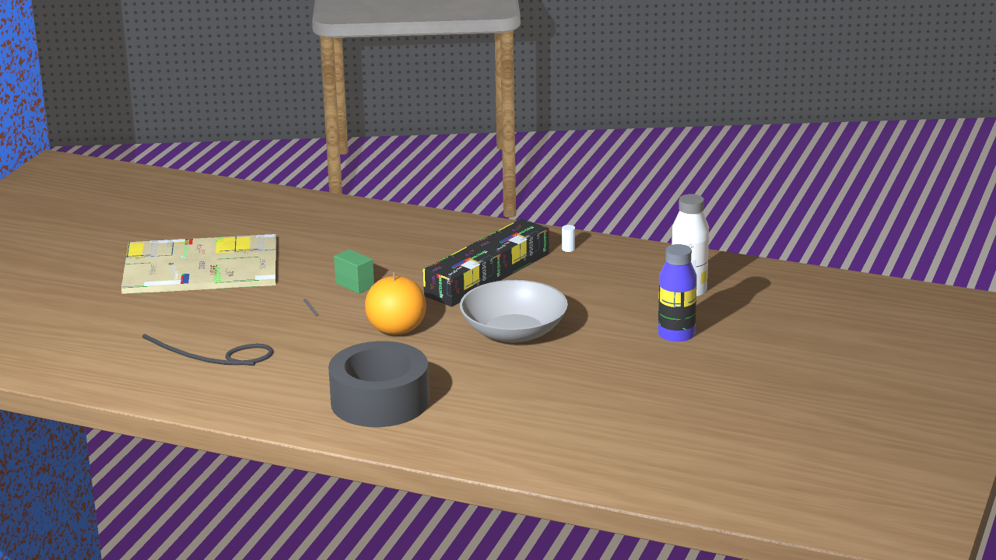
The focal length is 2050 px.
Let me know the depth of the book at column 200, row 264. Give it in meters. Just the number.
2.61
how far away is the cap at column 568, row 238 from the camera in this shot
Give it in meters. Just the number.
2.64
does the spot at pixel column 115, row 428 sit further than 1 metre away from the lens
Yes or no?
yes
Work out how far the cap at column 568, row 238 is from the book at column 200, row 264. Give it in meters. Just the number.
0.47
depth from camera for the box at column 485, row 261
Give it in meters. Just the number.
2.54
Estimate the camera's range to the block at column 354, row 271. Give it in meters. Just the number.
2.54
